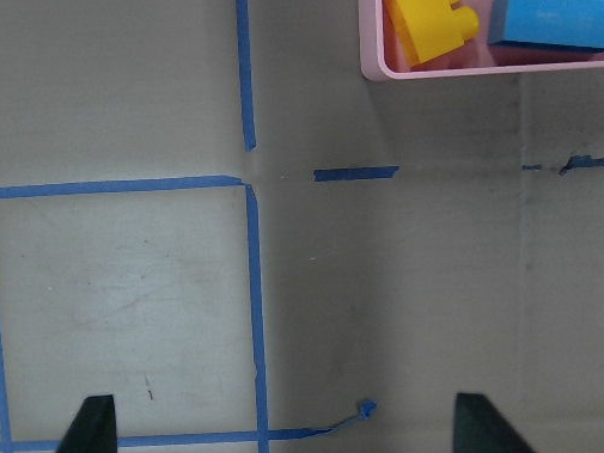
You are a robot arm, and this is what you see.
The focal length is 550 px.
Query: In the wrist camera image, what side-to-side and up-down translation aligns the tool tip with the block seen at (567, 14)? Tell me briefly.
Result: About 23.9 centimeters to the right and 17.2 centimeters up.
Query: How far past the fingertips, in the pointing direction, is the block seen at (567, 14)? Tell me briefly.
Result: Close to 29.8 centimeters.
